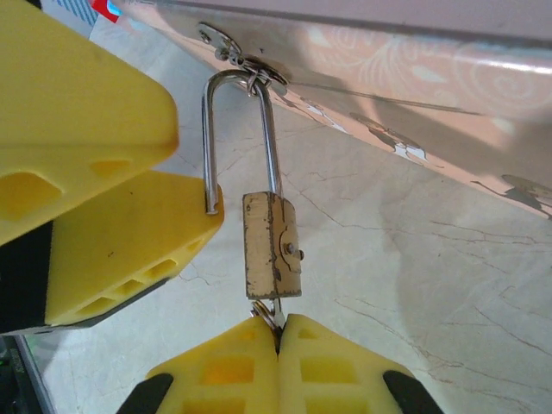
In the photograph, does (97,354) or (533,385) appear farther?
(97,354)

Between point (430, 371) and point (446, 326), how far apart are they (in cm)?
1.6

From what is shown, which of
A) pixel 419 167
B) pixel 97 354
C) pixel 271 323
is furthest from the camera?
pixel 97 354

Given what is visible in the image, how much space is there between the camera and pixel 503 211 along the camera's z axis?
0.359 feet

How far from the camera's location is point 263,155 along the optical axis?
192 mm

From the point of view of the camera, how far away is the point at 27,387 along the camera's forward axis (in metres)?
0.31

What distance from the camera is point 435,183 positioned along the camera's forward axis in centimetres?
12.6

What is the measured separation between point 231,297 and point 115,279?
0.282 feet

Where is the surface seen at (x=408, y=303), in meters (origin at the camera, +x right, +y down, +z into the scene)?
(0.049, 0.034, 0.121)

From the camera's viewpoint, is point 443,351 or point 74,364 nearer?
point 443,351

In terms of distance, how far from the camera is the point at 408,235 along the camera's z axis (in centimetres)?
12.7

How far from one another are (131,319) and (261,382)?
0.20m

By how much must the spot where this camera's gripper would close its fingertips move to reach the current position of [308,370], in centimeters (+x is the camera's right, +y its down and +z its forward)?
(0.6, -0.1, -2.3)

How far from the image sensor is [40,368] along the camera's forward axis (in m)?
0.31

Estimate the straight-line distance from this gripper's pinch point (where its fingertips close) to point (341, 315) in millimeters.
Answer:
51

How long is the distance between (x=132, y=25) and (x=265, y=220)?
0.43m

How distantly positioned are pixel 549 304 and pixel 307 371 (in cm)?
7.7

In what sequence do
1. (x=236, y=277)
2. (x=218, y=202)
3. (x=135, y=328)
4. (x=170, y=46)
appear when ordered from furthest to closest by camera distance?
1. (x=170, y=46)
2. (x=135, y=328)
3. (x=236, y=277)
4. (x=218, y=202)

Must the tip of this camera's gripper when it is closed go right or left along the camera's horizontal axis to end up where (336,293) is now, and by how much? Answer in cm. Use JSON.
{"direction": "right", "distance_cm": 2.5}

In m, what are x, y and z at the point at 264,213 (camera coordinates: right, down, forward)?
(-0.002, 0.001, 0.086)

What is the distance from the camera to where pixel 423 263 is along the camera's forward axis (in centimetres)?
12.1

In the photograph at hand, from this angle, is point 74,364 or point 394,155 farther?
point 74,364

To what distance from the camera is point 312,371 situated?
70mm

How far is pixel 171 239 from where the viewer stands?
0.338 ft

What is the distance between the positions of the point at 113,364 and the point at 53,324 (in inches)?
6.27

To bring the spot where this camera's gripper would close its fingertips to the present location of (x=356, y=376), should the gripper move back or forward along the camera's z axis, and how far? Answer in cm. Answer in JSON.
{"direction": "back", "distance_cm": 2.9}

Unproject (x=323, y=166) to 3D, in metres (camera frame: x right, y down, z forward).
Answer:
(0.024, -0.020, 0.162)
